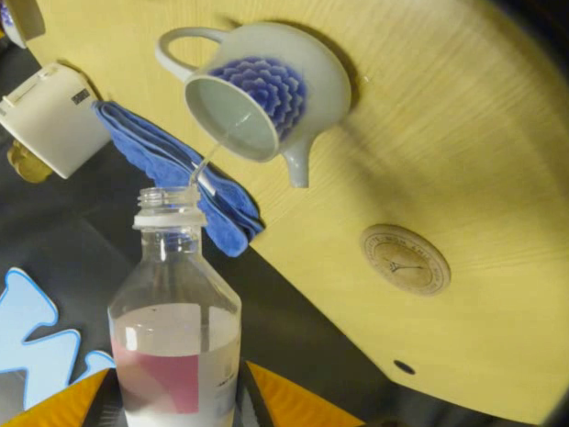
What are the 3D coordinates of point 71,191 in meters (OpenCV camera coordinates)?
(-0.392, -0.058, 0.443)

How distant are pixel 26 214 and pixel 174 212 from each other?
1.724ft

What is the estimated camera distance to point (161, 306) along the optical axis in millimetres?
96

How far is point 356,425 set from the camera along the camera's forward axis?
0.077 metres

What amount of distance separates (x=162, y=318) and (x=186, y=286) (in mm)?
17

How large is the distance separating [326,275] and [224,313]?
326 mm

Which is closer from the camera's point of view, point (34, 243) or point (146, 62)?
point (146, 62)

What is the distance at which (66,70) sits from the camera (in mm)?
343

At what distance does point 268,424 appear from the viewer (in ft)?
0.258

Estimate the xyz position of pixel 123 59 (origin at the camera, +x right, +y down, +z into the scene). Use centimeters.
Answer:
(-16.9, -22.3, 27.3)

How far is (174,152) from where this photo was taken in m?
0.399

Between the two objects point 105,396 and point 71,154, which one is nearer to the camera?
point 105,396

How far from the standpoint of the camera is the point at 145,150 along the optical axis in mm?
407

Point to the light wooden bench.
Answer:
(463,121)

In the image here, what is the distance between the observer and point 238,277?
0.510 m

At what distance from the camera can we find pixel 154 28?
0.202 m

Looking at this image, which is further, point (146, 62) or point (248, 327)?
point (248, 327)

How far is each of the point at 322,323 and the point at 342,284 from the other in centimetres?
18.9

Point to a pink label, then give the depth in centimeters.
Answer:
[168,382], 9.0 centimeters
